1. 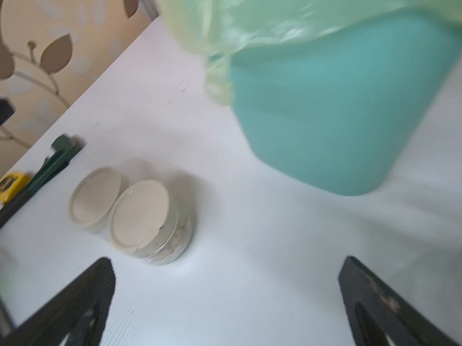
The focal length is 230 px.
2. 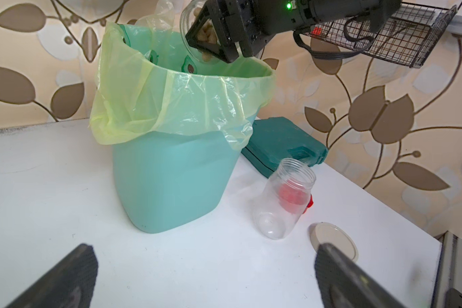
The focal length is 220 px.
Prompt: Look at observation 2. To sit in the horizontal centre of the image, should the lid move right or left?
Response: Left.

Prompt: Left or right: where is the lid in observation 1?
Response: Left.

